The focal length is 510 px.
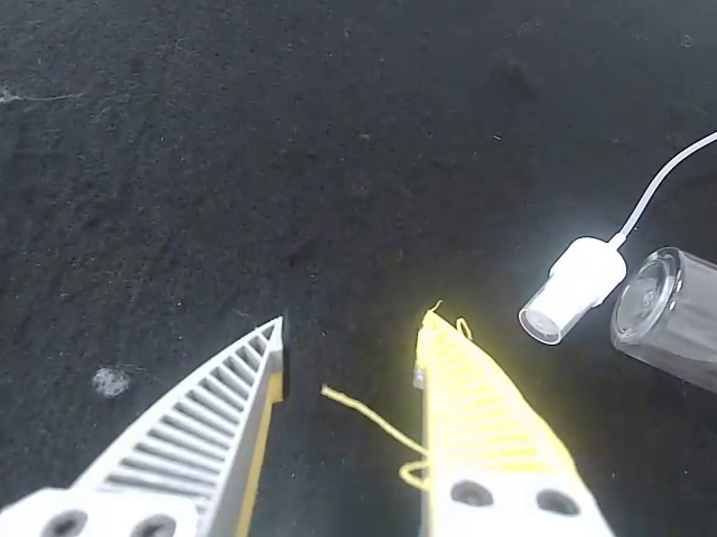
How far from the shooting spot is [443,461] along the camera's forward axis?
3.55 inches

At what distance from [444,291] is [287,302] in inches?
2.43

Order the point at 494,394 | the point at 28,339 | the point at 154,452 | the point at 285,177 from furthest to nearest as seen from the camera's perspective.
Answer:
the point at 285,177 → the point at 28,339 → the point at 494,394 → the point at 154,452

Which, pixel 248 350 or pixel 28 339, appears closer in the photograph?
pixel 248 350

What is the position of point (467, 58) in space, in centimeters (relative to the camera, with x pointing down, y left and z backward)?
(-10.9, -6.6, -27.5)

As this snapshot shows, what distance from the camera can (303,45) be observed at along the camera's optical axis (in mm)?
270

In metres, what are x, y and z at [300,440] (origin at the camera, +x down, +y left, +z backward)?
(0.059, 0.015, -0.169)

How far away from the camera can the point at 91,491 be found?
7.2 cm

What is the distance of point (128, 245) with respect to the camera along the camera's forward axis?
0.201 m

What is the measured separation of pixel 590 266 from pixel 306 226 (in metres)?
0.111

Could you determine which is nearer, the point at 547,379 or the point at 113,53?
the point at 547,379

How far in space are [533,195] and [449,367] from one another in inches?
5.49

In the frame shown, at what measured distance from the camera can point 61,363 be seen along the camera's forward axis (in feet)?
0.579

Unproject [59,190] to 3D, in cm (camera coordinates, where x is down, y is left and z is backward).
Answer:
(-2.9, 11.8, -21.2)

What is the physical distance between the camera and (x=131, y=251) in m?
0.200

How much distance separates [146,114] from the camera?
0.775 ft

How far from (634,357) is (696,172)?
0.384 ft

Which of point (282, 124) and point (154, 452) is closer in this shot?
point (154, 452)

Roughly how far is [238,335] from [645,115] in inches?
9.18

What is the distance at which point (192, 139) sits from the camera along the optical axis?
0.231 meters

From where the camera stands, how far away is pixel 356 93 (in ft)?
0.835

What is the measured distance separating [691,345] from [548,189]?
9.3cm

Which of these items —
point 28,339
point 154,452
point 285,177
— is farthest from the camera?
point 285,177
